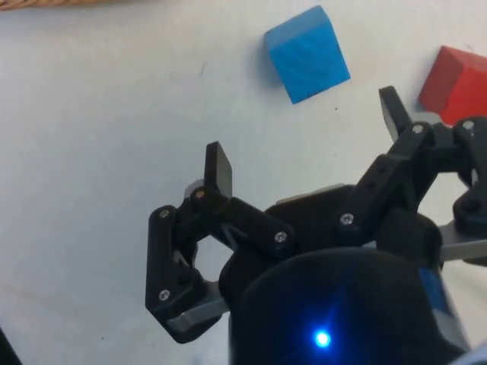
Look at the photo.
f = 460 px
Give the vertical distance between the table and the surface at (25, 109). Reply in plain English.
Its height is 0.0 cm.
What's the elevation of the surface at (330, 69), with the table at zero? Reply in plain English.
It's 5.2 cm up.
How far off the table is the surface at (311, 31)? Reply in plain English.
Its height is 5.1 cm.
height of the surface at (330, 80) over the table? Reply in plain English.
It's 5.2 cm up.
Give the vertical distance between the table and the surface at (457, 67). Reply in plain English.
It's 3.9 cm up.
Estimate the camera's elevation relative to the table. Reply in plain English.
It's 39.1 cm up.
